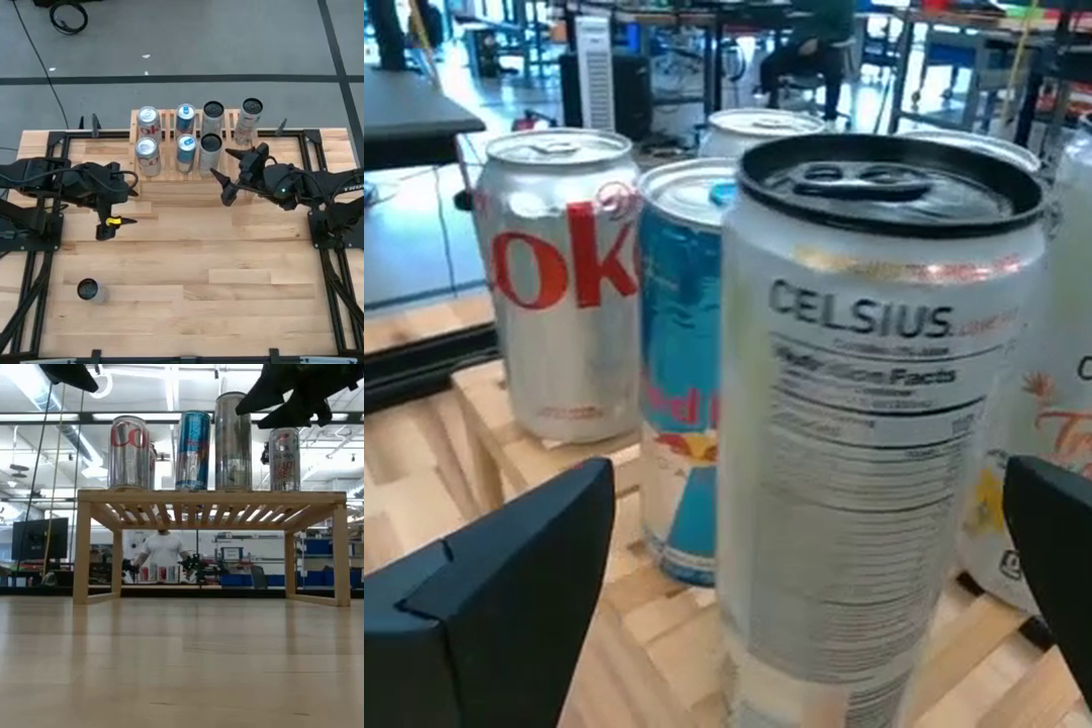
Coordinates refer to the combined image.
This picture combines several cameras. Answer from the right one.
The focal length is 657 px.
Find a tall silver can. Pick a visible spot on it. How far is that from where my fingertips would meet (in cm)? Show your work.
Where the fingertips would meet: pixel (818, 479), depth: about 10.9 cm
Tall silver can: pixel (882, 407), depth: about 11.1 cm
Ahead = object depth - fingertip depth = 11.1 - 10.9 = 0.2 cm
Right of the fingertips: about 1.1 cm
Down from the fingertips: about -1.2 cm
Total distance = sqrt(ahead^2 + right^2 + down^2) = sqrt(0.2^2 + 1.1^2 + (-1.2)^2) = 1.6 cm
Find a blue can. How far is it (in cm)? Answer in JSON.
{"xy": [690, 374], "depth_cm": 18.1}
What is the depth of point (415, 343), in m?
0.642
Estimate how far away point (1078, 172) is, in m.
0.165
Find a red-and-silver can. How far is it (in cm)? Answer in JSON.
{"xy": [563, 286], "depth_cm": 24.6}
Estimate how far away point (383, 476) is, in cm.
50.8
